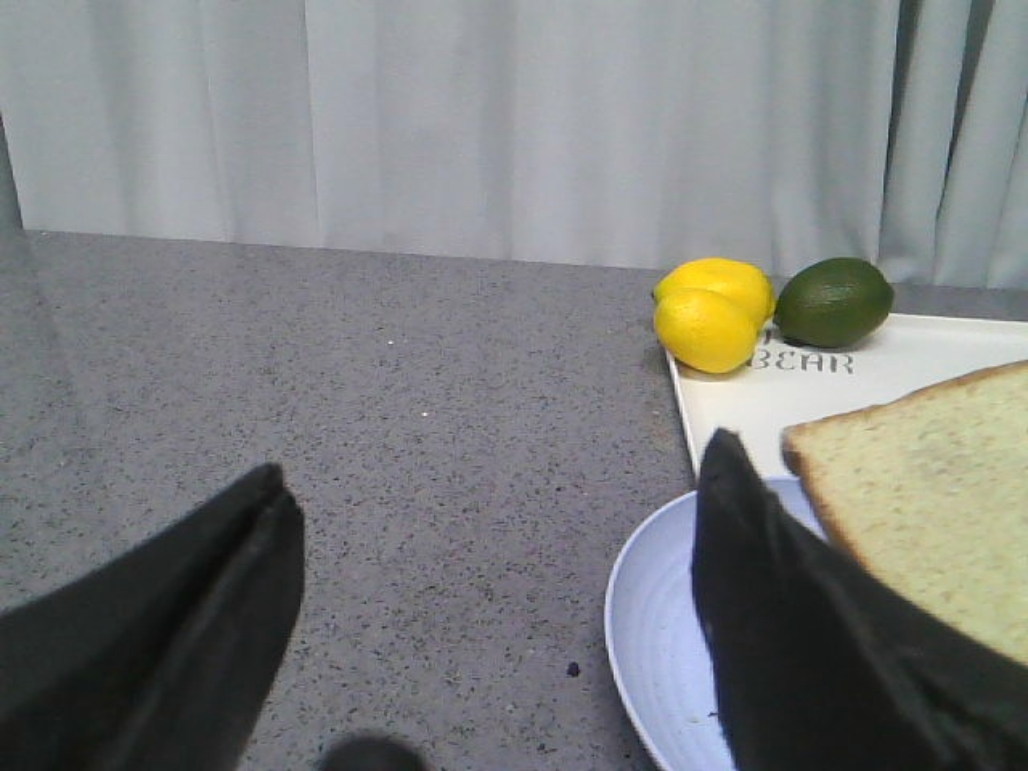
Suppose the image is cut in two down the middle and only the right piece is saved. Is the lemon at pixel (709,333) in the saved piece?
yes
Taking max over x of the image's centre point and the lemon, which would be picked, the centre or the object?
the object
